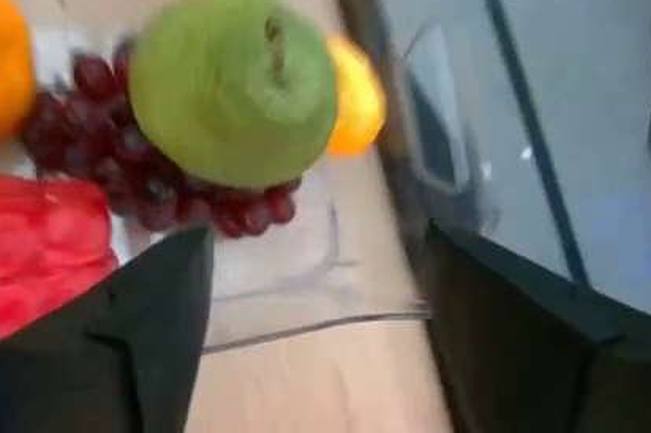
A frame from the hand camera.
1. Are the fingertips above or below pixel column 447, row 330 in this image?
The fingertips appear above pixel column 447, row 330 in the image.
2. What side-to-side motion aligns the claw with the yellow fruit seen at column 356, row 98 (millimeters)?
Approximately 29 millimeters to the right.
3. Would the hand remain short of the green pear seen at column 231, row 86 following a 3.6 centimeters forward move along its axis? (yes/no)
Yes
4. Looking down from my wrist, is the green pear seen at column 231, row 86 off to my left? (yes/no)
Yes
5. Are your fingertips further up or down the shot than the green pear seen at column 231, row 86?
In the shot, the fingertips appear further down.
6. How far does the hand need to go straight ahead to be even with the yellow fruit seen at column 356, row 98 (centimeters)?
12.7 centimeters forward.
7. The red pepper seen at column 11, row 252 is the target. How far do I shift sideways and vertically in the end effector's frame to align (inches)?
Move the gripper 3.5 inches to the left and 1.1 inches down.
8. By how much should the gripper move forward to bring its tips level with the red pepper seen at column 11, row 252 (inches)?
1.5 inches forward.
